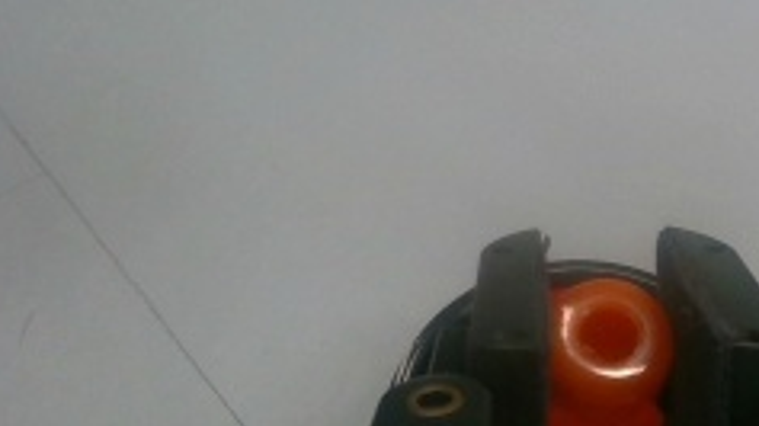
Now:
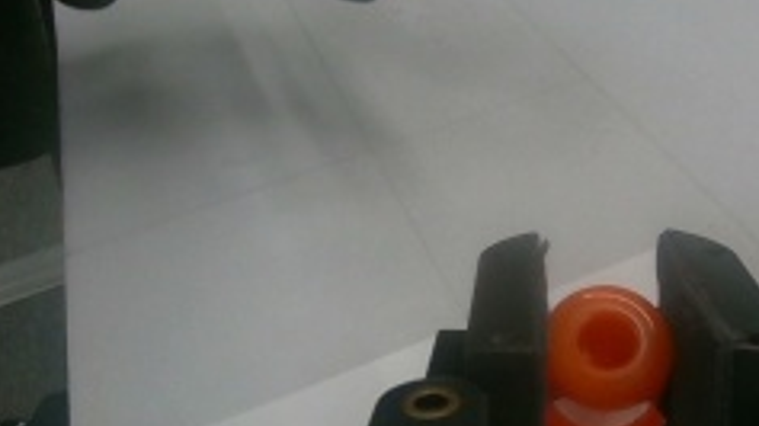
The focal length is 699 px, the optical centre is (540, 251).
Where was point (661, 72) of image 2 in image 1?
[171, 136]
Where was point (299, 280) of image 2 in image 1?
out of view
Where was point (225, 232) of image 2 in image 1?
out of view
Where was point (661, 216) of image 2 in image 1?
out of view
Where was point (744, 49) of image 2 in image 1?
[308, 71]
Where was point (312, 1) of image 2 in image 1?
out of view
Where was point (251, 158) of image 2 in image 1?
out of view
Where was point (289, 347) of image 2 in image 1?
out of view
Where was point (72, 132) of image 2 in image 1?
out of view
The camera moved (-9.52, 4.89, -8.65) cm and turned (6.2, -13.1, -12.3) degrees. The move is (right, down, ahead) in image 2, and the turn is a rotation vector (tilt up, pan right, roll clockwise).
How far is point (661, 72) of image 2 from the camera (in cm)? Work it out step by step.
Match in image 1: (171, 136)
Lens distortion: small
Without the rotation = (171, 136) rotated by (-6.2, 13.1, 12.3) degrees = (380, 166)
Parallax in x = 380 - 661 = -281 px
Pixels from centre = 380 - 540 = -160 px
Depth = (focal length · move right - pixels from centre · move ahead) / parallax = (699 · (-9.52) - (-160) · (-8.65)) / (-281) = (-6654.48 - 1384) / (-281) = -8038.48 / (-281) = 28.6 cm
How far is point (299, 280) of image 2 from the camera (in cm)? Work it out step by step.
Match in image 1: out of view, so can't triangulate
Estimated depth ≈ 21.8 cm
